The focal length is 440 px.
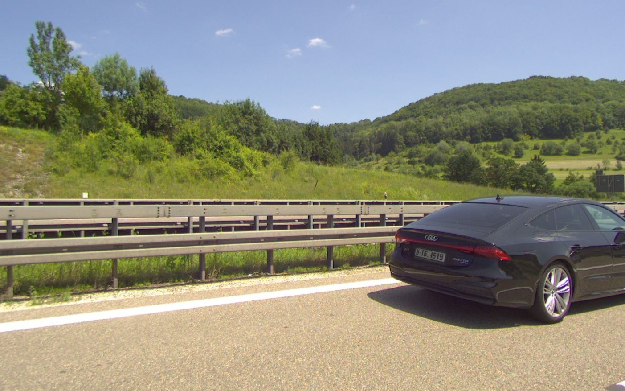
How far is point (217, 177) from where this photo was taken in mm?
32458

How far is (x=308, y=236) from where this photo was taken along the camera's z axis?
7942 mm

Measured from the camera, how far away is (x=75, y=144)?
2847 centimetres

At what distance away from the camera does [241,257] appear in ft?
26.2

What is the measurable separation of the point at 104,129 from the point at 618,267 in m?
32.7

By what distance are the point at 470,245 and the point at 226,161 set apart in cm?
3050

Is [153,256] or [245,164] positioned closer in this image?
[153,256]

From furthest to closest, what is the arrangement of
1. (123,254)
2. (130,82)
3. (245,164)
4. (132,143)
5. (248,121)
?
(248,121)
(130,82)
(245,164)
(132,143)
(123,254)

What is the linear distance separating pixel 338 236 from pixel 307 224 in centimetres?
147

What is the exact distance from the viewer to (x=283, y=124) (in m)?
73.1

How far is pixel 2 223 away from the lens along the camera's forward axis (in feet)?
22.0

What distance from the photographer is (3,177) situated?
24.7m

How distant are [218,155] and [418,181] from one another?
67.6 ft

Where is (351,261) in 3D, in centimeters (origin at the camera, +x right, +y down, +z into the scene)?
(78, 128, 902)

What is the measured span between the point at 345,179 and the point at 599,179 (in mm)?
36369

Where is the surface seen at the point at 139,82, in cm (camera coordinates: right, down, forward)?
(-2018, -1268, 4947)

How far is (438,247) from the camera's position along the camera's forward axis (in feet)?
16.3

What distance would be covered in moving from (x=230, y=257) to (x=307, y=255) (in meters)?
1.66

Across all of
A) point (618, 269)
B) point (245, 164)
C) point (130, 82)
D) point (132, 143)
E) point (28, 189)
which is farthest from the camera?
point (130, 82)

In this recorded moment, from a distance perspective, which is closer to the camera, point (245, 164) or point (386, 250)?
point (386, 250)

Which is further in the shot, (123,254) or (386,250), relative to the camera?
(123,254)

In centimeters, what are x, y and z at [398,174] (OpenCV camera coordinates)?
(855, -201, 4449)

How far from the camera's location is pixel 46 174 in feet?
85.7
